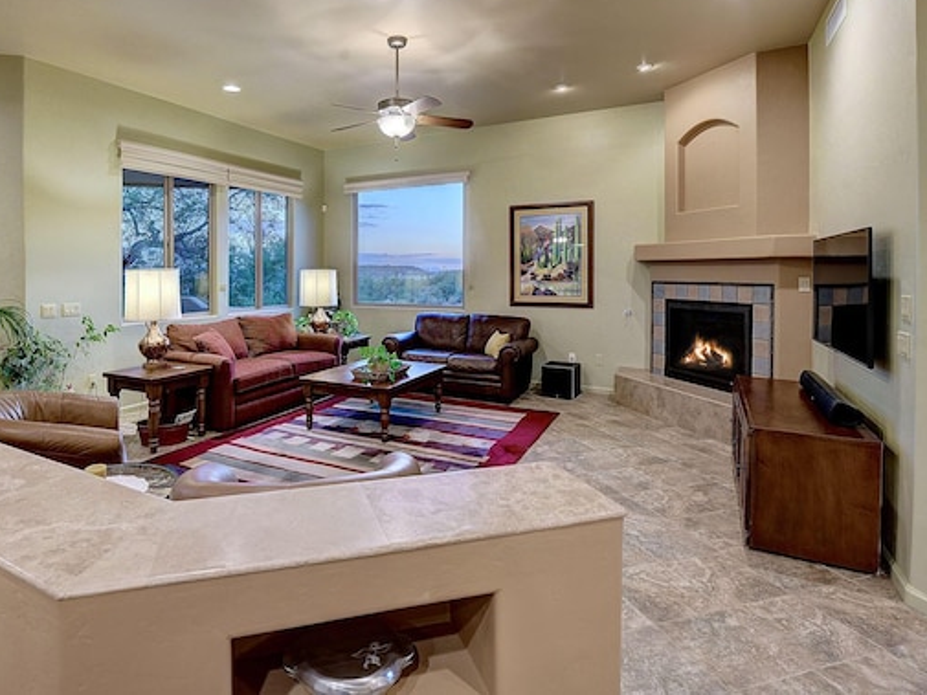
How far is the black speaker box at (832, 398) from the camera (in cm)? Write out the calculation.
Endpoints: (800, 374), (859, 425)
Real size ≈ 40.2 cm
Apparent size = sqrt((859 - 800)^2 + (425 - 374)^2) = 78 px
Focal length ≈ 560 px
Distance = focal length * real size / apparent size = 560 * 40.2 / 78 = 288.6 cm
